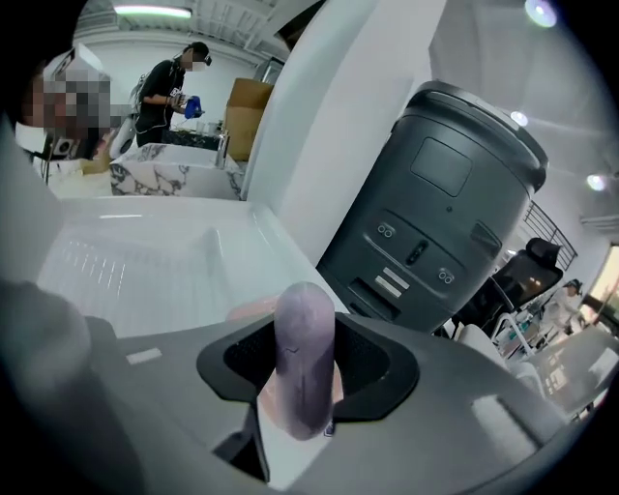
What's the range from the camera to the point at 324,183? 31.8 centimeters.
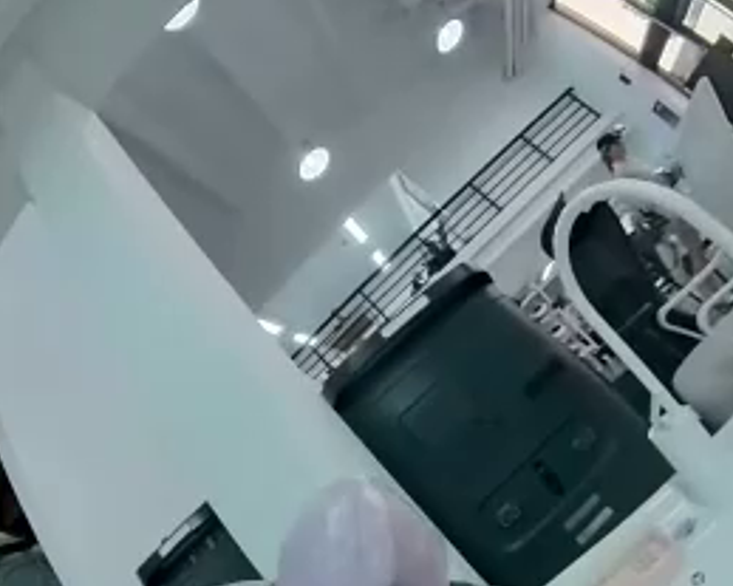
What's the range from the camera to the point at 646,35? 470.8 centimeters.
